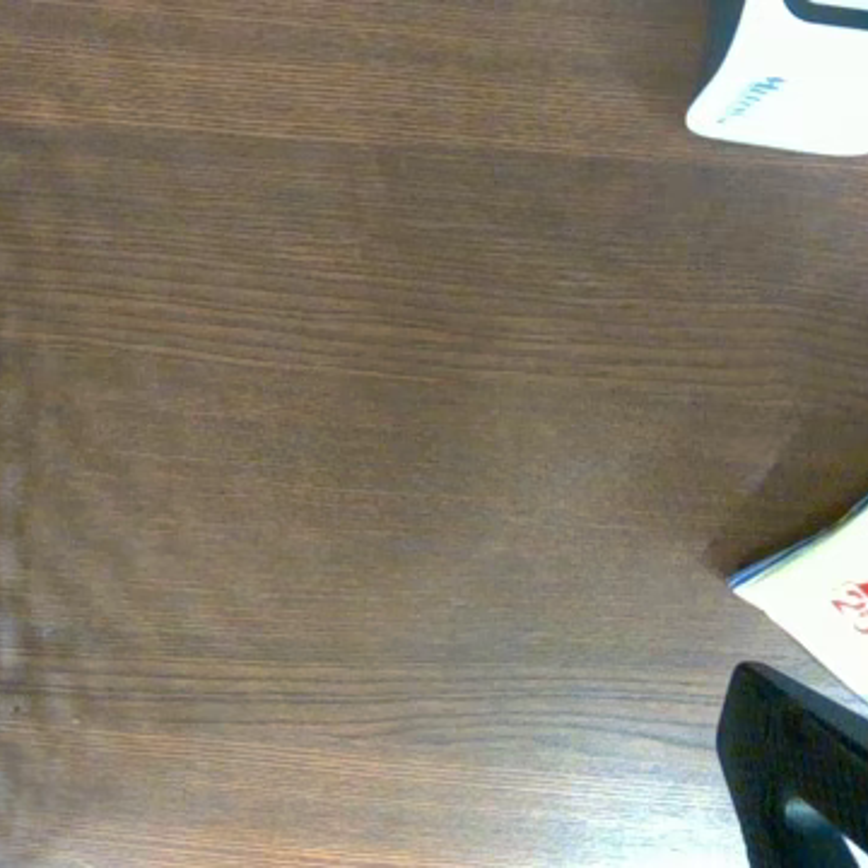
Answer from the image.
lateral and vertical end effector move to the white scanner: right by 186 millimetres, up by 66 millimetres
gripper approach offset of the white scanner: 257 millimetres
